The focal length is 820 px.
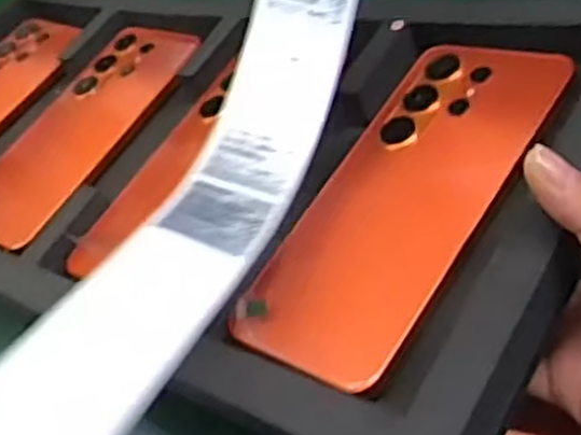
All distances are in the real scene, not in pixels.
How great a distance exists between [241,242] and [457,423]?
11.2 cm

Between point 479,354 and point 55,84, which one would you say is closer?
point 479,354

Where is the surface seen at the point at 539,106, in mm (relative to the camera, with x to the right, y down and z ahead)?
(101, -45, 334)

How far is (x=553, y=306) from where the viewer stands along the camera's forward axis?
0.929ft

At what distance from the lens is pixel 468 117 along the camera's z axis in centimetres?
35.1

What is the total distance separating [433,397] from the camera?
259 millimetres

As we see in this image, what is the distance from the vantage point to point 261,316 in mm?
327

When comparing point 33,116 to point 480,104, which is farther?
point 33,116

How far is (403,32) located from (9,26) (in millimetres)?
334

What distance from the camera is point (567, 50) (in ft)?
1.119

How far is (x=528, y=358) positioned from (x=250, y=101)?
0.521 ft

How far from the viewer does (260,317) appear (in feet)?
1.072

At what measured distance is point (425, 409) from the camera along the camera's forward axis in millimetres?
258

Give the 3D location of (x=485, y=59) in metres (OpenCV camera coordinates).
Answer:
(0.087, -0.070, 0.364)

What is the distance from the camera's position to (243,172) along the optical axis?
34.4 cm

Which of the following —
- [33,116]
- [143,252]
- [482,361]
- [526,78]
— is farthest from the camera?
[33,116]

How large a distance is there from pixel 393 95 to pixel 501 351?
159 millimetres

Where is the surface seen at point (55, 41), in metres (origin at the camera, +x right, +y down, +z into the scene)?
(-0.164, -0.123, 0.571)

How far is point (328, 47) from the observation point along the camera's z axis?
34.9 centimetres

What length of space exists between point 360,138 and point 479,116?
0.176 feet

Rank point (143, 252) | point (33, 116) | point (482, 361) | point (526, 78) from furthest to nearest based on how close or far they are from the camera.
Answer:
1. point (33, 116)
2. point (526, 78)
3. point (143, 252)
4. point (482, 361)

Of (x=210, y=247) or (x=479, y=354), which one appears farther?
(x=210, y=247)

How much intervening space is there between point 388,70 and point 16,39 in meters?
0.313
